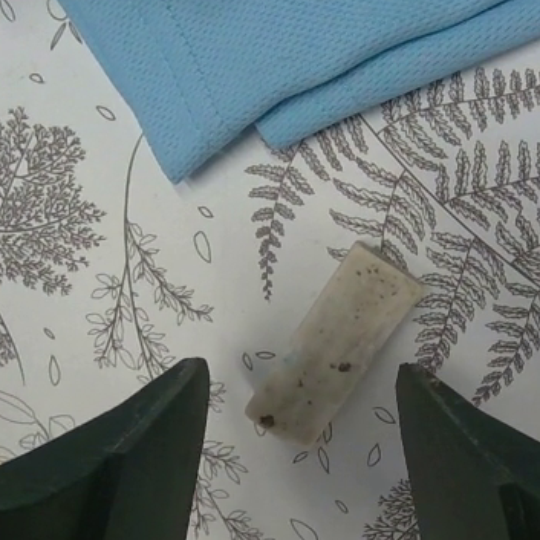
Query: is the tan eraser block thinner than 1 centimeter across
(Y/N)
Result: N
Query: What is the depth value of the light blue cloth in cm? Answer in a sentence.
Result: The distance from the camera to the light blue cloth is 13.7 centimeters.
Query: How long would the tan eraser block be if I held it up to a ruler in cm? Answer in a sentence.
Result: Taking its longest dimension, the tan eraser block measures about 5.3 centimeters.
Query: Say the depth of the tan eraser block. Give it in cm. Answer in a sentence.
Result: The distance between the lens and the tan eraser block is 14.7 centimeters.
